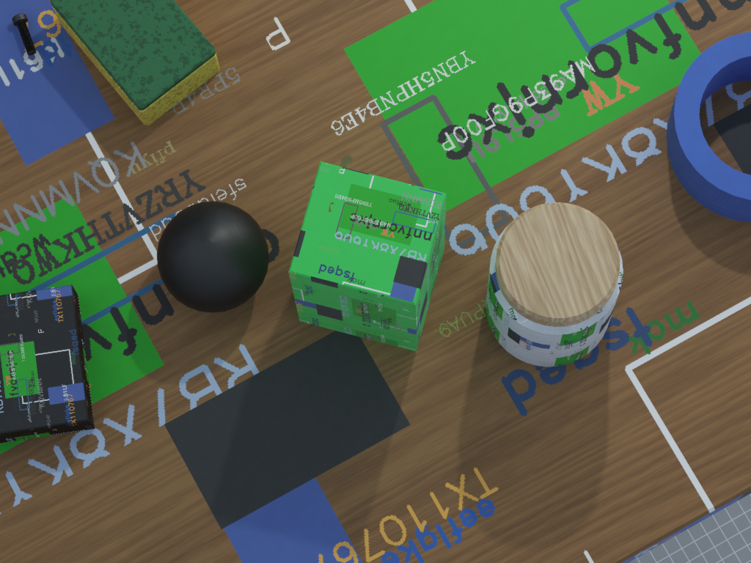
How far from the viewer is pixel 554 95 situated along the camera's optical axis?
58.52 inches

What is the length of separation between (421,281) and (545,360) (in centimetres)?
12.6

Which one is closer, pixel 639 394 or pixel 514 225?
pixel 514 225

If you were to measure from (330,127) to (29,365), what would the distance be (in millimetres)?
237

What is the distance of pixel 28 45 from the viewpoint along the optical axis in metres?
1.493

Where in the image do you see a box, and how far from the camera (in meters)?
[368, 256], 1.336 meters

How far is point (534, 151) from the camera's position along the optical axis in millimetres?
1478

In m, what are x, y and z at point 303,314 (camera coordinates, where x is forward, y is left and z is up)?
(1.434, 0.043, -0.020)

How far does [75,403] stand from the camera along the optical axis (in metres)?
1.417

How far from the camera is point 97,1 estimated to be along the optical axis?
4.815 feet

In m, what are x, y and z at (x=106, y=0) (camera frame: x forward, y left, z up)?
(1.468, 0.164, 0.172)

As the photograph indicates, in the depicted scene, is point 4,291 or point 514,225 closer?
point 514,225

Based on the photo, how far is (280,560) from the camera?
1.421 m

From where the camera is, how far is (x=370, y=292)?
4.366 ft

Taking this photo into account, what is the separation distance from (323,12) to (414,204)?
21.1cm

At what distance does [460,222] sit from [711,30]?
19.9 centimetres

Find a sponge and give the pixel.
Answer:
[141,50]

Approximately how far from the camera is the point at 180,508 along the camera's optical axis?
143.0cm
